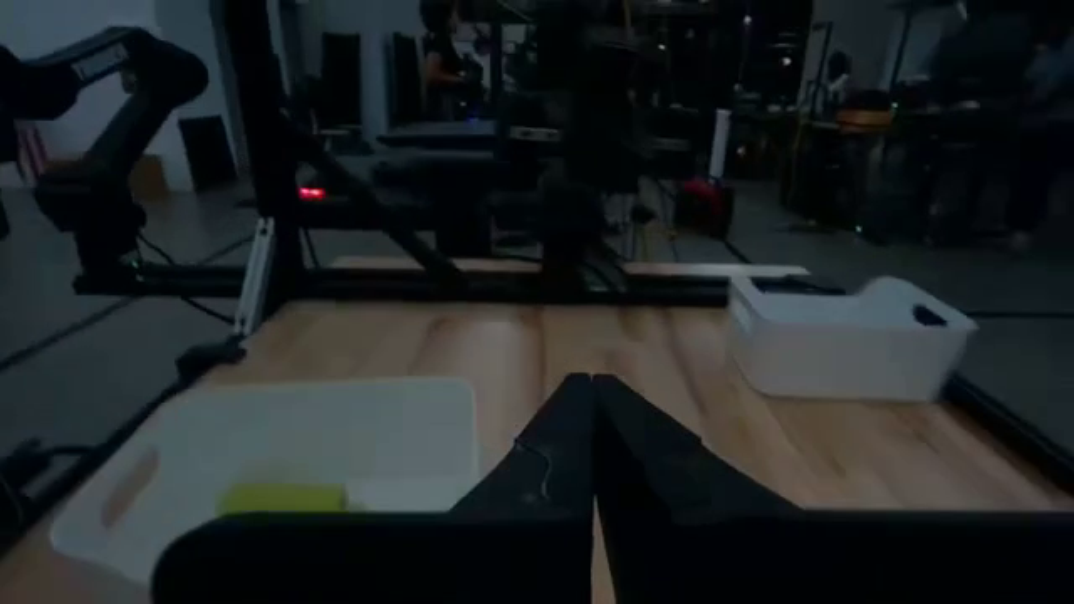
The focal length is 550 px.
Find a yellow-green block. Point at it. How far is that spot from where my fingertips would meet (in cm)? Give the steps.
Where the fingertips would meet: pixel (595, 398), depth ≈ 10.9 cm
Yellow-green block: pixel (282, 497), depth ≈ 34.9 cm
Forward = object depth - fingertip depth = 34.9 - 10.9 = 24.0 cm
Right of the fingertips ≈ -17.7 cm
Down from the fingertips ≈ 10.5 cm
Total distance = √(forward² + right² + down²) = √(24.0² + (-17.7)² + 10.5²) = 31.6 cm
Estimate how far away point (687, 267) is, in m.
0.872
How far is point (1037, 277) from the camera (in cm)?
362.5
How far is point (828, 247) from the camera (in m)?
4.131
